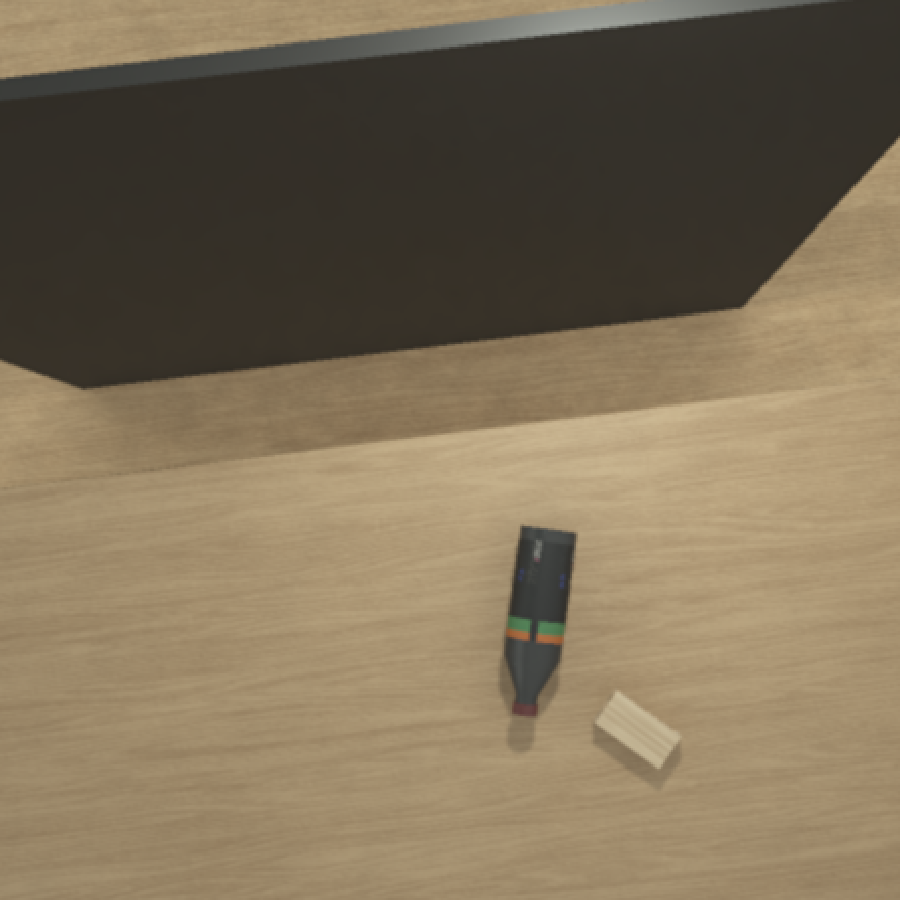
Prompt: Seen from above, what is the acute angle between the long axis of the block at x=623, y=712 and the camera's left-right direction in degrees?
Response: 35 deg

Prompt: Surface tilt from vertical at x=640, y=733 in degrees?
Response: 90 deg

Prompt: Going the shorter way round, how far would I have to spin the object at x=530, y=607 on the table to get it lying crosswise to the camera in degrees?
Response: 82 deg

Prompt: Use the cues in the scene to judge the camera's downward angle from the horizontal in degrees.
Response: 83 deg

